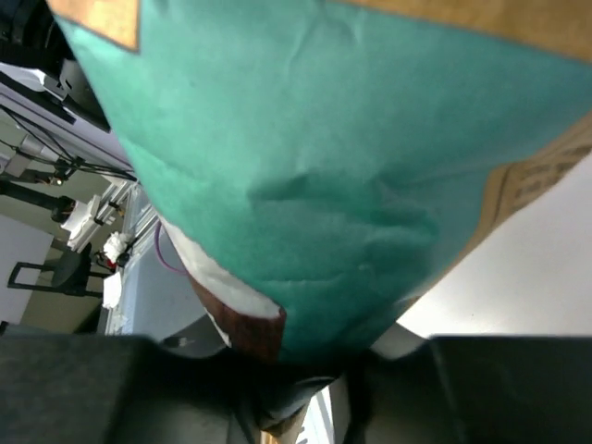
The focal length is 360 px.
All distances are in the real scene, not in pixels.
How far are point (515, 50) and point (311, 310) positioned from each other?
0.046 m

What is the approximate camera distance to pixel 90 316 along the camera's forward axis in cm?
297.6

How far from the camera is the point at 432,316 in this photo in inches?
12.36

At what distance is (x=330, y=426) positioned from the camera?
329mm

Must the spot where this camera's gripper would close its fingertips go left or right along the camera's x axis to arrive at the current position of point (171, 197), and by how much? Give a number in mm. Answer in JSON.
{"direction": "left", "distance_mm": 19}

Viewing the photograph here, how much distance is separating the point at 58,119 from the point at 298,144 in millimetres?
775

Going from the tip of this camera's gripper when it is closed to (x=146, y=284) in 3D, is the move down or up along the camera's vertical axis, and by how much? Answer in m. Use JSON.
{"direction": "down", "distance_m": 0.104}

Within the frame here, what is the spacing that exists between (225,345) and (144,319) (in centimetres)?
70.6

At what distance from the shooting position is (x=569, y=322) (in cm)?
24.6

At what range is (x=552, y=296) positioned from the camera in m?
0.260

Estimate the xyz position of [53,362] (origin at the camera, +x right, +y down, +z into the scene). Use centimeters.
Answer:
(-2.3, 1.2, 3.3)

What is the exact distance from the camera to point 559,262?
26.7 cm

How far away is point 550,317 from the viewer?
25.5cm

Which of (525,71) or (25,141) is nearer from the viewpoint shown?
(525,71)

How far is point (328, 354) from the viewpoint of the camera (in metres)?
0.072

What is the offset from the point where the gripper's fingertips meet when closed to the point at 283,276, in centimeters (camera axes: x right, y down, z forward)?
(-0.1, -1.1, -9.0)

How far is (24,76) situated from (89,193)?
111.0 cm

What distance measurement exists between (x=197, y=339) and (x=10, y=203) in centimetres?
293.9

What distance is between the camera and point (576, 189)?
0.281m

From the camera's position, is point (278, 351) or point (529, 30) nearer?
point (529, 30)

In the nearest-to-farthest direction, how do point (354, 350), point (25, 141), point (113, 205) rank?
point (354, 350)
point (25, 141)
point (113, 205)

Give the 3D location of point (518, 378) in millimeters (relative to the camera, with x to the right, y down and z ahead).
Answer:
(19, 13, 32)

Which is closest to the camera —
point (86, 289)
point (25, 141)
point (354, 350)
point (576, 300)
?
point (354, 350)

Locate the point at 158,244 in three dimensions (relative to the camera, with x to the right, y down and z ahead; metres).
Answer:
(-0.315, 0.042, 0.807)

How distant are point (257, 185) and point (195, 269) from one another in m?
0.025

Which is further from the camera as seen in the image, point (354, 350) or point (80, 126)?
point (80, 126)

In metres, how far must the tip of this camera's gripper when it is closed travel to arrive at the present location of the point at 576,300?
0.221
